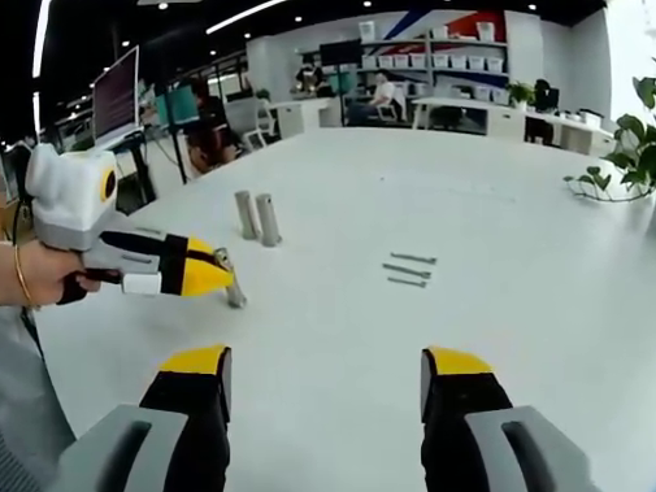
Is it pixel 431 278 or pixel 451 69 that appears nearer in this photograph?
pixel 431 278

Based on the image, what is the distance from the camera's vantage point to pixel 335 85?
12.172 ft

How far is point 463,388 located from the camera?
72mm

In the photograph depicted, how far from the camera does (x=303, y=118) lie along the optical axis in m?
3.29

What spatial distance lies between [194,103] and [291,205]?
1.66 m

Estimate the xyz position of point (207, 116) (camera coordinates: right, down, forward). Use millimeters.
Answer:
(-864, -929, 1680)

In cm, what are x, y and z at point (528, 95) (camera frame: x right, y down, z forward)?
(232.3, -164.5, 214.8)

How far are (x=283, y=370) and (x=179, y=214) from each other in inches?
15.69

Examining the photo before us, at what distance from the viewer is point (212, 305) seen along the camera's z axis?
257mm

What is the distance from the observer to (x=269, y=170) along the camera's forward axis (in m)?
0.64

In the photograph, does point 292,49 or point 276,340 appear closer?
point 276,340

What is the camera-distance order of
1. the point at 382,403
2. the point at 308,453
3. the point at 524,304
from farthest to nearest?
the point at 524,304, the point at 382,403, the point at 308,453

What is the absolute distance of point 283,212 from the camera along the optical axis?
0.43 meters

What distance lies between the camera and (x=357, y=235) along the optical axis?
0.35 metres

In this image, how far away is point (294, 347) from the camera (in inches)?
8.31

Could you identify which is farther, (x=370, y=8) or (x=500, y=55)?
(x=370, y=8)

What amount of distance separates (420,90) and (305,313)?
17.822 feet

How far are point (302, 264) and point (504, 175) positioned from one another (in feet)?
1.60

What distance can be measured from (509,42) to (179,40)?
5.23m

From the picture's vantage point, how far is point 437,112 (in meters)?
3.47

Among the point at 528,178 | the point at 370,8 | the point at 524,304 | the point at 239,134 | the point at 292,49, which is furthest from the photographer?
the point at 292,49

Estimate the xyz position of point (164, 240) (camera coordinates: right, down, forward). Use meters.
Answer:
(-0.144, -0.003, 0.213)

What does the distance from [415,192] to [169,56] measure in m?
1.91
